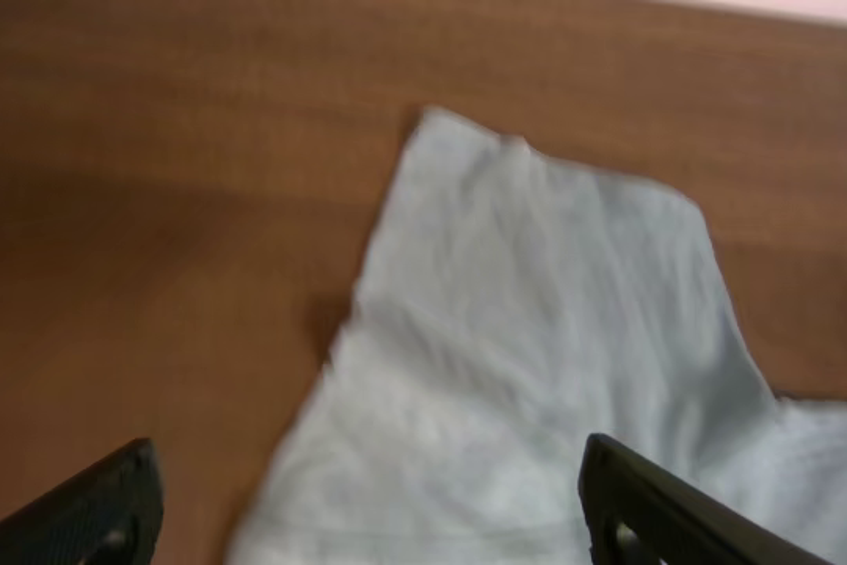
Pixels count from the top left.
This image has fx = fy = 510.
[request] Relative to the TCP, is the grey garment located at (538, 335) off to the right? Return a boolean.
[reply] true
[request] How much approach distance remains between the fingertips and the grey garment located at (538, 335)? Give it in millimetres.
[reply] Around 128 mm to go.
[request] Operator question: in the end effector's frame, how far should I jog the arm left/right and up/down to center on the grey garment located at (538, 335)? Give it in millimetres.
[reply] Go 75 mm right and 51 mm down.
